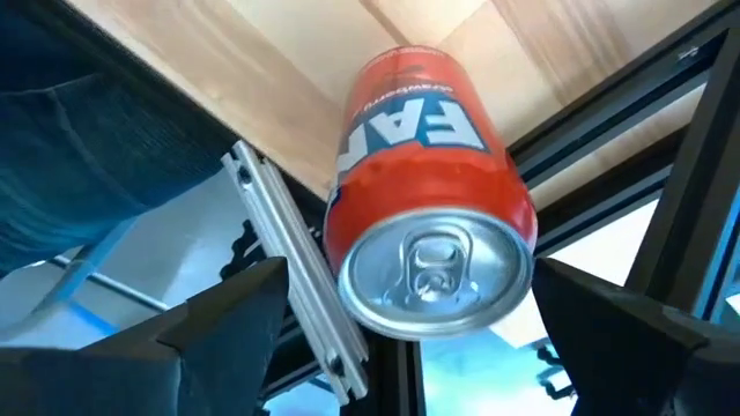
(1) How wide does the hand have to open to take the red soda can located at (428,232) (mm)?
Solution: About 63 millimeters.
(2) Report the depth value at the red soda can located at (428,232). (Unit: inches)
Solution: The camera is 4.2 inches from the red soda can located at (428,232).
